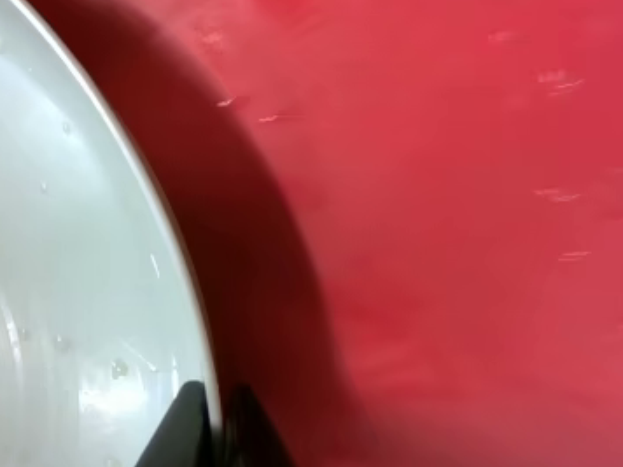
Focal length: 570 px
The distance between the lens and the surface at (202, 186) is 0.093 meters.
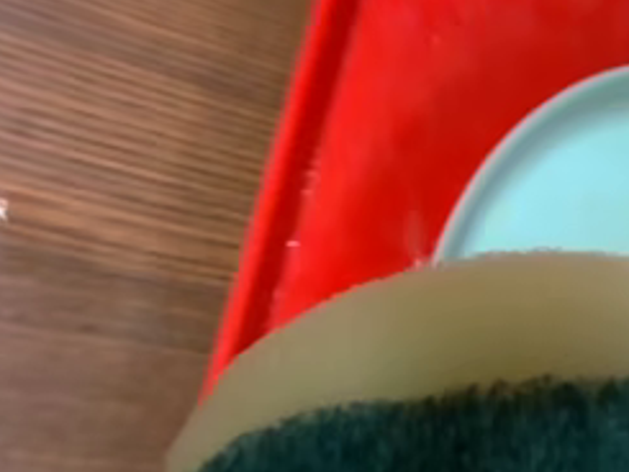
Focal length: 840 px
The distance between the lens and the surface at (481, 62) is 0.249 meters.
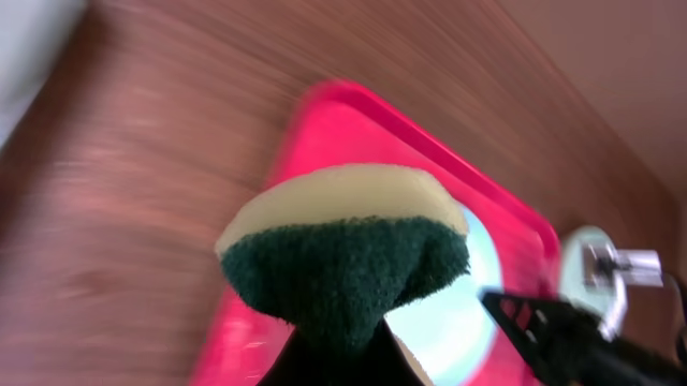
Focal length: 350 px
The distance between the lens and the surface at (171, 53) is 0.227 meters.
